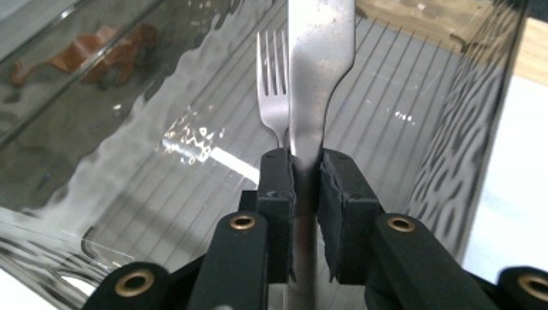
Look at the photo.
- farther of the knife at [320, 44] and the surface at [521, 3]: The surface at [521, 3].
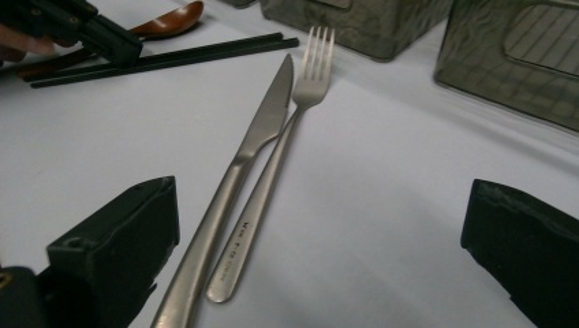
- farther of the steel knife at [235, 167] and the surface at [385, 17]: The surface at [385, 17].
